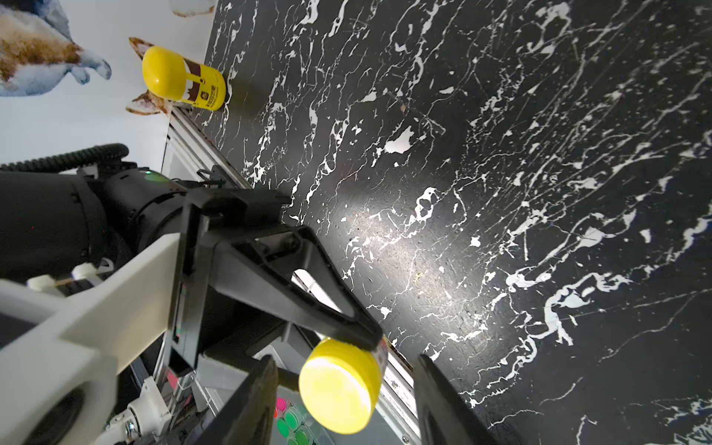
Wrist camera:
<question>I'm about to grab the yellow lid at 339,377. How wide is it? No need to be exact.</question>
<answer>32 mm</answer>
<question>Which is nearest the camera out of the mid-surface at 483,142 and the paint jar at 179,79?</question>
<answer>the mid-surface</answer>
<question>distance camera the yellow lid at 339,377
No need to be exact.</question>
<answer>99 mm</answer>
